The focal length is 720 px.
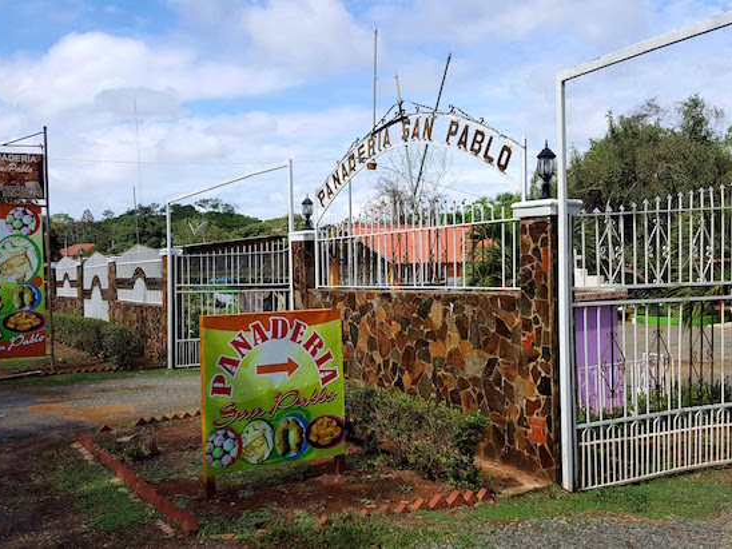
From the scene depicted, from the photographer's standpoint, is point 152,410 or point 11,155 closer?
point 152,410

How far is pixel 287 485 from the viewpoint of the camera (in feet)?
21.9

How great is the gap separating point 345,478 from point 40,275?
10.1 m

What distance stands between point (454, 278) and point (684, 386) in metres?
3.67

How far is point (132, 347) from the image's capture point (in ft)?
51.0

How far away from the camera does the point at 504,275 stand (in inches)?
276

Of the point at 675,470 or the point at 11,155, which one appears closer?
the point at 675,470

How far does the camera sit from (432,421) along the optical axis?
21.6ft

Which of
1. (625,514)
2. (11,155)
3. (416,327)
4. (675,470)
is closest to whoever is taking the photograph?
(625,514)

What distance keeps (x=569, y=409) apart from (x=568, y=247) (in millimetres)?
1401

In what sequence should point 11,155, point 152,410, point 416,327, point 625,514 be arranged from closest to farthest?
point 625,514
point 416,327
point 152,410
point 11,155

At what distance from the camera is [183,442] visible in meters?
8.22

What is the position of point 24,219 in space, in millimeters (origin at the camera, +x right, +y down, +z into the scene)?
(-6876, -1104, 14134)

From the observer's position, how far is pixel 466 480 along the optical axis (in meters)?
6.25

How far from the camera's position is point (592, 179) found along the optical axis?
1428 inches

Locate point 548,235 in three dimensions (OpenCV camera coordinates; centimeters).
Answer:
(159, -34, 639)

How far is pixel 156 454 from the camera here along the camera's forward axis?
768 centimetres

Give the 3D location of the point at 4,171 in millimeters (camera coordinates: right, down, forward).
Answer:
(-8475, -2415, 16429)

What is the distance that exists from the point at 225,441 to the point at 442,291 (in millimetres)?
2840

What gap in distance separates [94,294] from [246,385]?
16478mm

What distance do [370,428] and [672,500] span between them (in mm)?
2870

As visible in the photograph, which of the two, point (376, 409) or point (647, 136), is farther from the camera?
point (647, 136)

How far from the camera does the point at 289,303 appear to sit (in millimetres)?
12101
